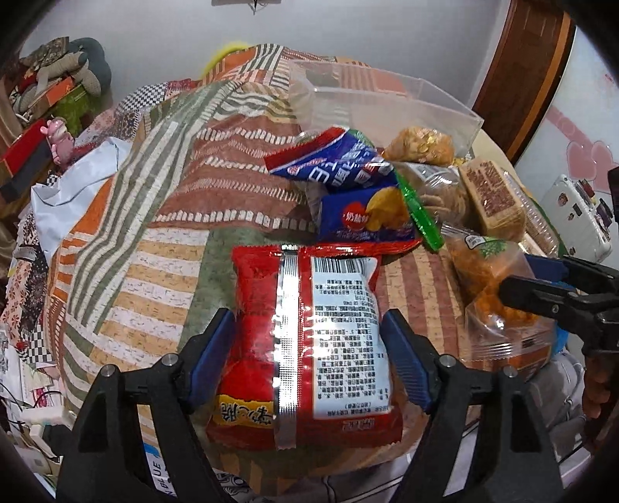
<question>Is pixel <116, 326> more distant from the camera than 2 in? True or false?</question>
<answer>true</answer>
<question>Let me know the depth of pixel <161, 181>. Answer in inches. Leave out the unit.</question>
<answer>9.2</answer>
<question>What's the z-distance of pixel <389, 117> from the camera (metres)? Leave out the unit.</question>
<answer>0.225</answer>
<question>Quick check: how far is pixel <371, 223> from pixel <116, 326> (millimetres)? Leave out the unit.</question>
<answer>186</answer>
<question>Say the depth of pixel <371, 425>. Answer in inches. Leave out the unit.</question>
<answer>3.1</answer>
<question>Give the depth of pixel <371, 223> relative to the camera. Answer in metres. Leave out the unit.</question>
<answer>0.131</answer>
